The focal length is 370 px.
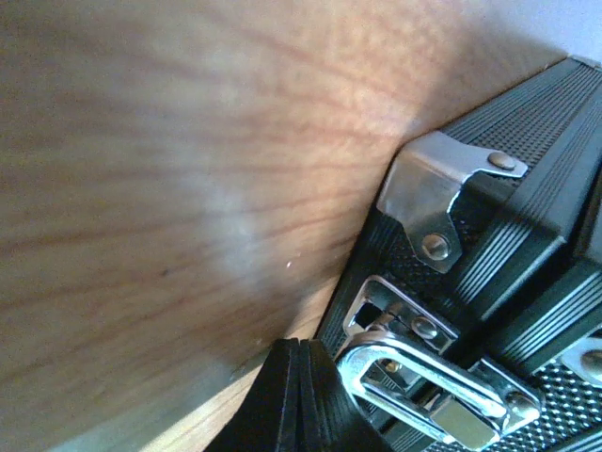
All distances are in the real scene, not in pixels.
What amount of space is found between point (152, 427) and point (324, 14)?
6.8 centimetres

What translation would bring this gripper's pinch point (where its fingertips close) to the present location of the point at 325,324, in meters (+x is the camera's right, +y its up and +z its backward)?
(0.008, 0.005, -0.018)

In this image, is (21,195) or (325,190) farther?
(325,190)

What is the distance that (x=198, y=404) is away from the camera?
0.247ft

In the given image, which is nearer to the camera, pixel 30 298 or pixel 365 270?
pixel 30 298

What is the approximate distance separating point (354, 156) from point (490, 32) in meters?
0.047

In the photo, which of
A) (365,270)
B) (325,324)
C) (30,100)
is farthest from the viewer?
(325,324)

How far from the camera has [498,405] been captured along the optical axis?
7.0cm

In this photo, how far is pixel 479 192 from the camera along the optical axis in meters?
0.068

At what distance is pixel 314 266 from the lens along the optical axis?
0.261 feet

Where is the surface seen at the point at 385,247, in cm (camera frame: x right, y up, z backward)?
(2.0, -0.4, -8.5)

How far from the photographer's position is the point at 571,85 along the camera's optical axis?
14.7 cm

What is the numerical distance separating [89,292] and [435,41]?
6.1cm

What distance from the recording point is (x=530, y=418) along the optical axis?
7.1cm

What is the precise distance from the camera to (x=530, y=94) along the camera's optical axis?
12.6 centimetres

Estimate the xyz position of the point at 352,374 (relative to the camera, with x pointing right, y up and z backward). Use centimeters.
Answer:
(1.2, -3.1, -7.8)

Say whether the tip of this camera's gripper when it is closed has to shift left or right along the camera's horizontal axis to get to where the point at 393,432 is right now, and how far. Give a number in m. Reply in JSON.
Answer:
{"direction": "right", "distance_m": 0.026}

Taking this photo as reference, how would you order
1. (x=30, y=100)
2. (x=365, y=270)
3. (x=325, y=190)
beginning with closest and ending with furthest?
(x=30, y=100) < (x=325, y=190) < (x=365, y=270)

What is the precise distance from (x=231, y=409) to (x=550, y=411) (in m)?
0.073

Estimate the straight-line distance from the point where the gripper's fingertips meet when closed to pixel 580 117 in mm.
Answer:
114

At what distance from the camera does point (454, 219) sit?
2.85 inches

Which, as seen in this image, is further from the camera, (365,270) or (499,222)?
(365,270)

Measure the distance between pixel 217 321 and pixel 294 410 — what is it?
22 millimetres

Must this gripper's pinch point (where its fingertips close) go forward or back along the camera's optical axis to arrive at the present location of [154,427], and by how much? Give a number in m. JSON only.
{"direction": "back", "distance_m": 0.031}

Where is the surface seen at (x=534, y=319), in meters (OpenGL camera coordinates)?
(0.043, -0.017, -0.066)

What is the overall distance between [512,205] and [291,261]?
0.041 meters

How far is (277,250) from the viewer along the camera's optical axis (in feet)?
0.198
